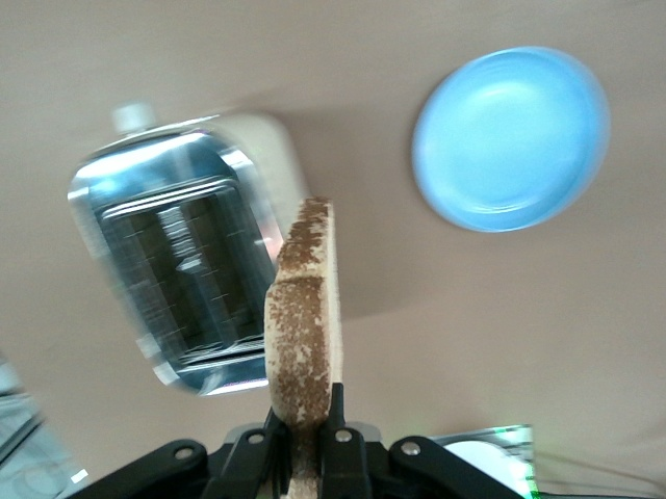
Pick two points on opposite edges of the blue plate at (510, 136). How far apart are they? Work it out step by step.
Real size ≈ 20.1 cm
Edges: (493, 52), (528, 227)
Size in the image = sqrt((528 - 493)^2 + (227 - 52)^2) = 178 px
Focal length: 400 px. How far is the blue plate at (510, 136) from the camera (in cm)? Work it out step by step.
Distance = focal length * real size / size in the image = 400 * 20.1 / 178 = 45.2 cm
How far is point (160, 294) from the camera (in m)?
0.356
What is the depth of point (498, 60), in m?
0.418
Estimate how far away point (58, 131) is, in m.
0.482
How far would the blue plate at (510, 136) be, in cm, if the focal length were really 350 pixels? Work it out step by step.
Distance = focal length * real size / size in the image = 350 * 20.1 / 178 = 39.5 cm
